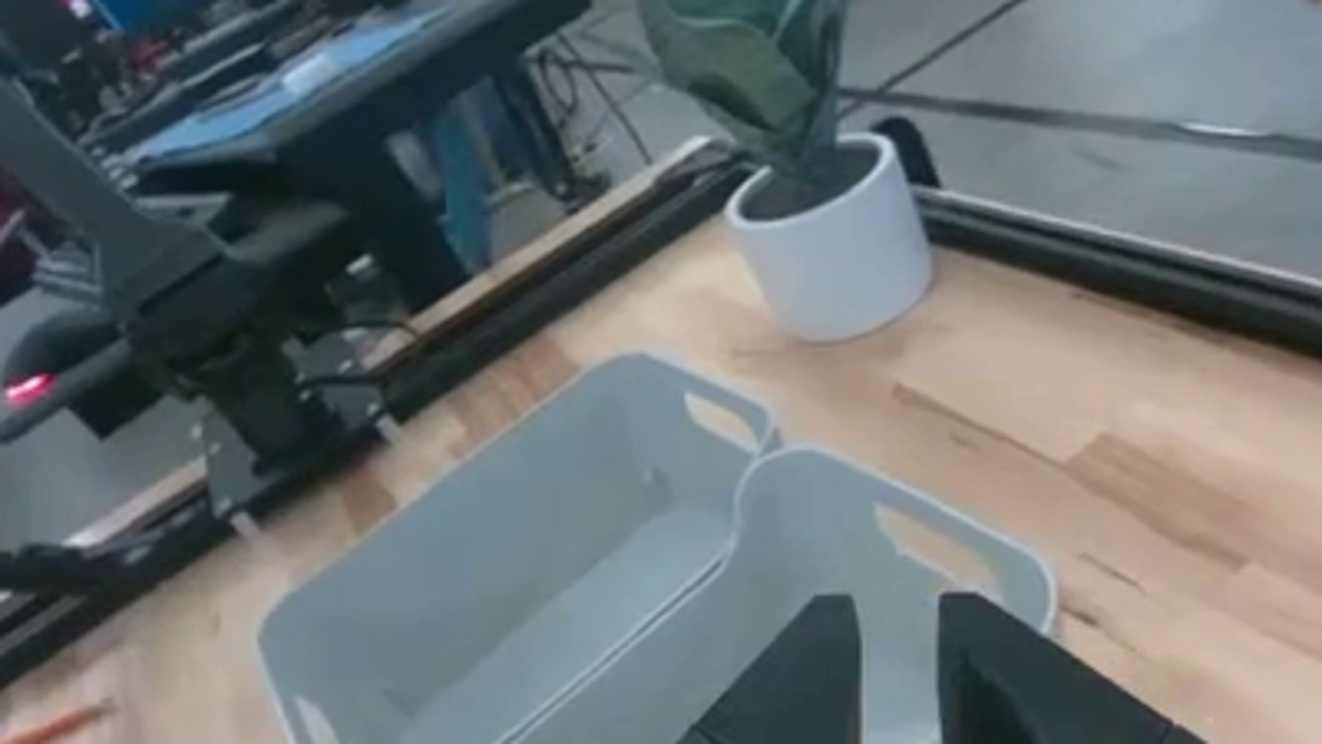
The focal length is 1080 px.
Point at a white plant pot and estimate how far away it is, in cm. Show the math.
Pixel: (837, 259)
Edge pixels: (754, 276), (913, 210)
Size in the image = √((913 - 754)² + (276 - 210)²) = 172 px
Actual size ≈ 9.1 cm
Depth = focal length × actual size / size in the image = 1080 × 9.1 / 172 = 57.1 cm
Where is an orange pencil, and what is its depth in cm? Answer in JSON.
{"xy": [51, 732], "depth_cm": 58.9}
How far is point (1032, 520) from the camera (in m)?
0.416
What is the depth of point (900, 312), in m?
0.577
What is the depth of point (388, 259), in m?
1.097
